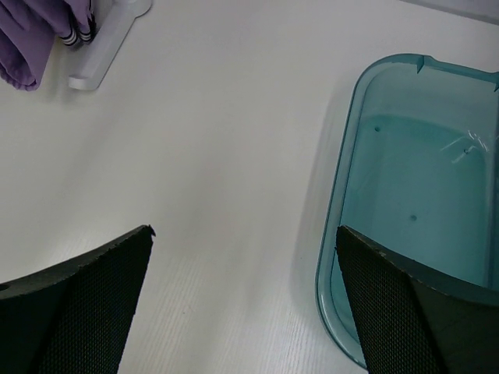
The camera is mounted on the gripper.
Query: Are my fingertips within 20 centimeters of the cloth at (30,22)? (yes/no)
Result: No
Query: Compute the distance between the fingertips and the teal bin at (416,182).
Result: 35 centimeters
